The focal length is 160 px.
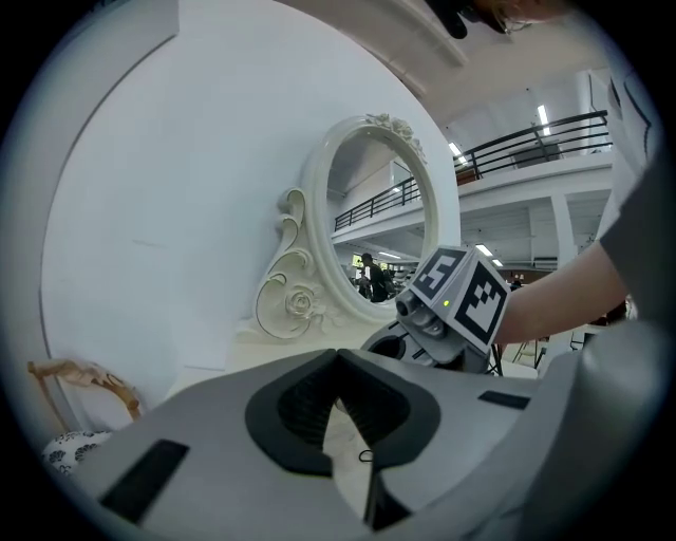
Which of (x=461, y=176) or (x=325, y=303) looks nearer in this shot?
(x=325, y=303)

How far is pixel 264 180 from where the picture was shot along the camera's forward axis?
310 millimetres

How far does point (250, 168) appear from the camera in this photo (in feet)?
0.971

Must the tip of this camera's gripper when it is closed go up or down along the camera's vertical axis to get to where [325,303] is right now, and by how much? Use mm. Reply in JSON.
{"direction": "down", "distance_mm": 28}

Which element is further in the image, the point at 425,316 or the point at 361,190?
the point at 361,190

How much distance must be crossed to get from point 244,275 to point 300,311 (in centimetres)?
13.8

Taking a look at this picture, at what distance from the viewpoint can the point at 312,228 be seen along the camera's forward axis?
31.8cm

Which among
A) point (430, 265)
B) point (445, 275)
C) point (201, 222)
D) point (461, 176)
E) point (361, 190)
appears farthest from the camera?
point (461, 176)

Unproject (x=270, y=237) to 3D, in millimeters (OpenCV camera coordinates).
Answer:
(-141, -64, 322)

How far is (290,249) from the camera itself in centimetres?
30.7

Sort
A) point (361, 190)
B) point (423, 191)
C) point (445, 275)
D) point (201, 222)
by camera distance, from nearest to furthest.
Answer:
point (445, 275), point (201, 222), point (361, 190), point (423, 191)

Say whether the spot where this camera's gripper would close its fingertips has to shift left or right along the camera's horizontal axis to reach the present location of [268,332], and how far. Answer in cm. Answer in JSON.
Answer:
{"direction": "left", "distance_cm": 14.1}

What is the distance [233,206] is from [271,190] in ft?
0.292

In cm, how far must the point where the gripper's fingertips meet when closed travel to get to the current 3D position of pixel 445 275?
9.6

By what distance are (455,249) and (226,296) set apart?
0.378 m

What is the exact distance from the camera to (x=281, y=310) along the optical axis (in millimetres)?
297

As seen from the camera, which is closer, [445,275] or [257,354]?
[445,275]

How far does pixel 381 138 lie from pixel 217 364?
803 millimetres

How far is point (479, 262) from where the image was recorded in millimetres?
99

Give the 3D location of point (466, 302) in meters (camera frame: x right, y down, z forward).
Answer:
(0.092, 0.025, 0.094)

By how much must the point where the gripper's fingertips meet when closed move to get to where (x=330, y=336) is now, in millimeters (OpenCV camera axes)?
(-25, 108, 243)

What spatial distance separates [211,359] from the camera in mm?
258

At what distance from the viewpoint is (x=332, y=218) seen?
0.385 meters

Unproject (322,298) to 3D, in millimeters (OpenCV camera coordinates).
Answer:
(-32, 68, 343)

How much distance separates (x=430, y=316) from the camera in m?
0.127

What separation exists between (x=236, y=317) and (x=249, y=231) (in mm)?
182

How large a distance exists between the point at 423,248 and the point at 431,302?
0.536 m
